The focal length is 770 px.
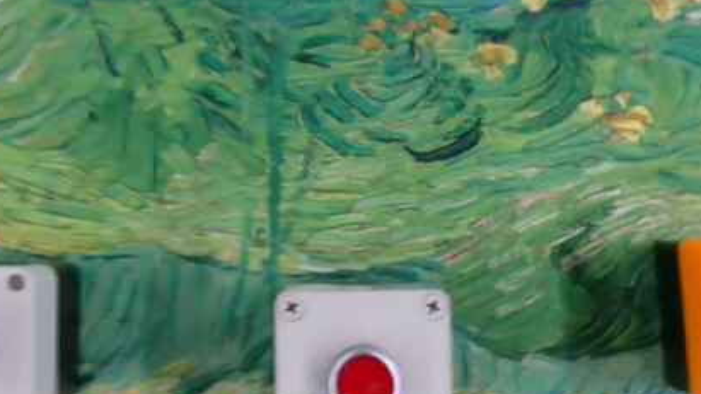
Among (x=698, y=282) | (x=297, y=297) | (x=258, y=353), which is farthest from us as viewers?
(x=258, y=353)

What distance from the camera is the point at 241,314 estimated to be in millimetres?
403

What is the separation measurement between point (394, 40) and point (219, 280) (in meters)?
0.158

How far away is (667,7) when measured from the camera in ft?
1.371

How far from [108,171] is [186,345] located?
10.1 cm

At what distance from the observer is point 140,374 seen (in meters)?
0.400

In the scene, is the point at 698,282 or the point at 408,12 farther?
the point at 408,12

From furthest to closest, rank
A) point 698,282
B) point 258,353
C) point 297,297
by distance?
1. point 258,353
2. point 698,282
3. point 297,297

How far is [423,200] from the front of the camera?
1.341 ft

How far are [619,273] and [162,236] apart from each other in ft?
0.794

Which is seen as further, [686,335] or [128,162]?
[128,162]

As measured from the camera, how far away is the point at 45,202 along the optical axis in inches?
15.92

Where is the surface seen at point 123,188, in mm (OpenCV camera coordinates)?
(-120, -4, 406)

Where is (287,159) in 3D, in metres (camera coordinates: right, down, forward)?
(-0.034, -0.020, 0.408)

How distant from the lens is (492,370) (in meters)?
0.404

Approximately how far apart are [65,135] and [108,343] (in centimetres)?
11.2

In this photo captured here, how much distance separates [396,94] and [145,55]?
0.135m

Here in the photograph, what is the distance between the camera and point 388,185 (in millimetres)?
409

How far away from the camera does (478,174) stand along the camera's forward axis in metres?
0.410

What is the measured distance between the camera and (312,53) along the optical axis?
16.21 inches

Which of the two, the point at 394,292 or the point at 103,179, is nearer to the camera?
the point at 394,292

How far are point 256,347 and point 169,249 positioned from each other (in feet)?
0.226

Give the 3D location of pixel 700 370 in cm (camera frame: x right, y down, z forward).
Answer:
(16.3, 8.1, 36.2)
